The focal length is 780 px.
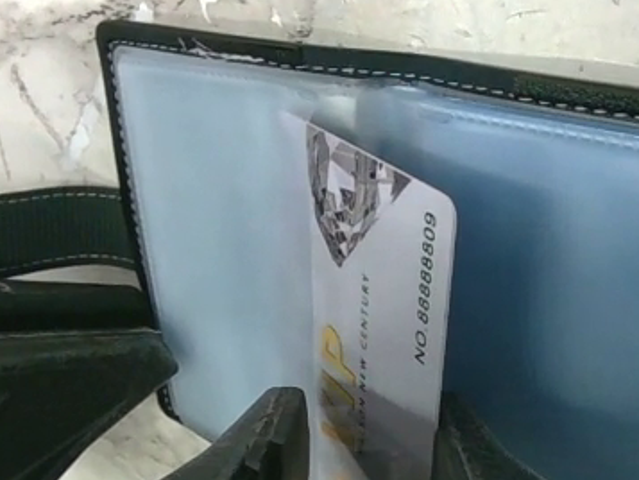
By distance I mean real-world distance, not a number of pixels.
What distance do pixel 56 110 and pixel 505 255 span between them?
133 mm

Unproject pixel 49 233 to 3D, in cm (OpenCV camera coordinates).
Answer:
(-6.4, -0.1, 19.3)

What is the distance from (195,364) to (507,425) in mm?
82

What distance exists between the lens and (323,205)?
0.469ft

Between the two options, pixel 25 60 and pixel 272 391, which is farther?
pixel 25 60

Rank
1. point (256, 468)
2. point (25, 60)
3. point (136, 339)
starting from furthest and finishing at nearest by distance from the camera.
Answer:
point (25, 60)
point (136, 339)
point (256, 468)

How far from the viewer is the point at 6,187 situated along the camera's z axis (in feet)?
0.776

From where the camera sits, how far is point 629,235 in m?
0.108

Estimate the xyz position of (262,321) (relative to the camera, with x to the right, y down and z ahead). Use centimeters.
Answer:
(-1.2, 1.8, 16.8)

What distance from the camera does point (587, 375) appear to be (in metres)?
0.120

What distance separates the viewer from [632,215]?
0.352ft

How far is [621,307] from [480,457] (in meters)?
0.032

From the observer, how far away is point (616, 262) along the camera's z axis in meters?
0.111

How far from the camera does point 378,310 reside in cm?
13.5

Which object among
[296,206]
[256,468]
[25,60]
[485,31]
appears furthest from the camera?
[25,60]

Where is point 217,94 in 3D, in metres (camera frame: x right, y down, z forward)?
(-0.019, -0.028, 0.156)

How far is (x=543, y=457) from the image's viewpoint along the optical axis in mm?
131

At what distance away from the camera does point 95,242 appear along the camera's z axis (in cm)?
19.8

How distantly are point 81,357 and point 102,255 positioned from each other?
0.114 feet

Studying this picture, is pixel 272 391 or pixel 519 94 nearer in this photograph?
pixel 519 94

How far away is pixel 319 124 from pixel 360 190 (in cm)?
1.8

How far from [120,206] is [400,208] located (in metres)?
0.096

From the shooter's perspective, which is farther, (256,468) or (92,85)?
(92,85)
